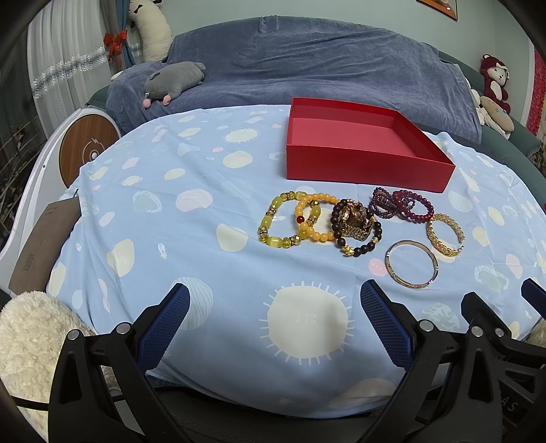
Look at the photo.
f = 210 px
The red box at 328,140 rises 49 millimetres from the table.
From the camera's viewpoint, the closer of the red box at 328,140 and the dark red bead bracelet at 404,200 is the dark red bead bracelet.
